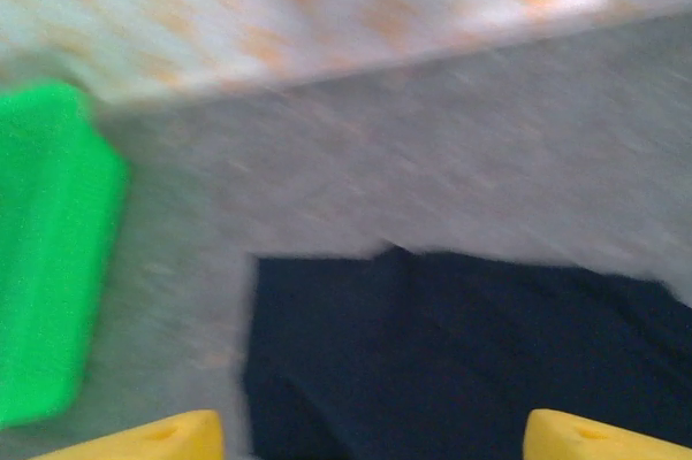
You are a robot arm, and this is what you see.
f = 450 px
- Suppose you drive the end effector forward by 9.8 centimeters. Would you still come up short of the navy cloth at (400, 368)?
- Yes
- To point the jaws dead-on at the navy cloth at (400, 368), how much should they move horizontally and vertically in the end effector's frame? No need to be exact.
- Move 2 centimeters to the right and 16 centimeters down.
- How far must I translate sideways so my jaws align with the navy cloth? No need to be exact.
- About 2 centimeters to the right, I think.
